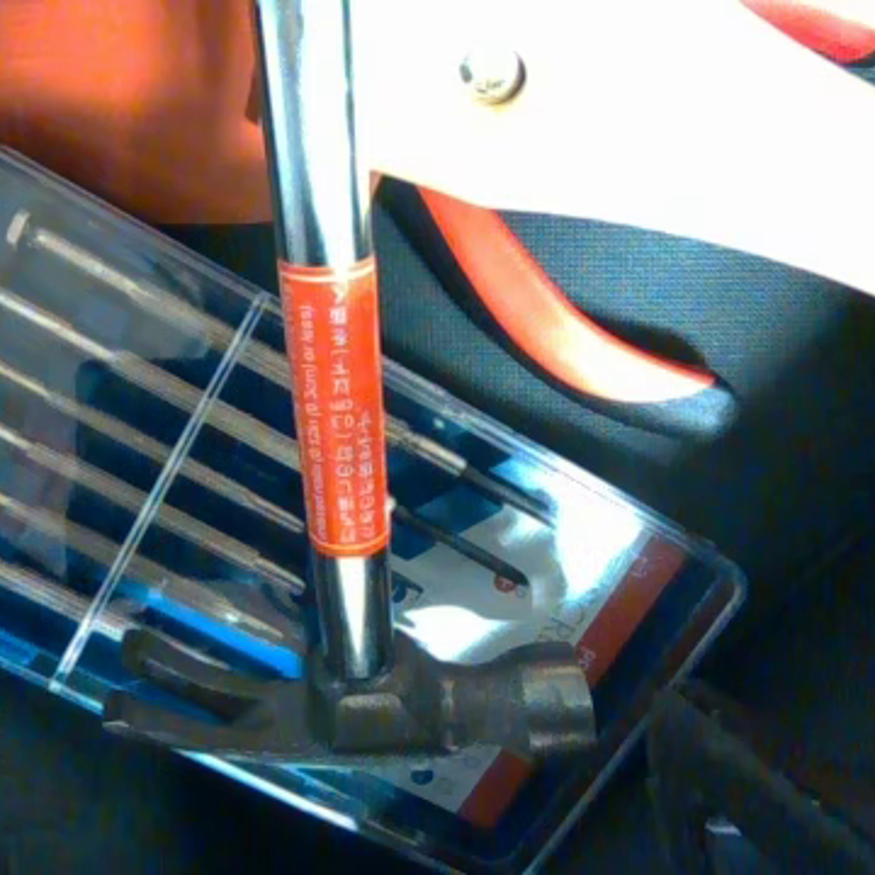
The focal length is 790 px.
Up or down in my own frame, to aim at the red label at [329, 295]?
up

